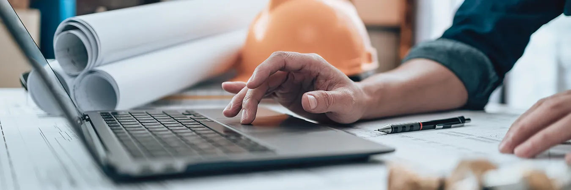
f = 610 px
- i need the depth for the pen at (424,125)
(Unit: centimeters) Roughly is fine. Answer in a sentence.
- The distance between the lens and the pen at (424,125) is 82 centimeters.
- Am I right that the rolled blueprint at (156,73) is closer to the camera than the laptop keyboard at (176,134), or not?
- Nope.
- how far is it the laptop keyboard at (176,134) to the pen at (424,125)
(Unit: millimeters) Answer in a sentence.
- From the laptop keyboard at (176,134) to the pen at (424,125) it is 342 millimeters.
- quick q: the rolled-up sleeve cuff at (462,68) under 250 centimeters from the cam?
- Yep.
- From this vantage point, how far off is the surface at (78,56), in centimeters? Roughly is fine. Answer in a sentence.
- Along the camera's viewing axis, the surface at (78,56) is 100 centimeters out.
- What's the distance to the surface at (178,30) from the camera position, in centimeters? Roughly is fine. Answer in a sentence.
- The surface at (178,30) appears at a camera distance of 116 centimeters.
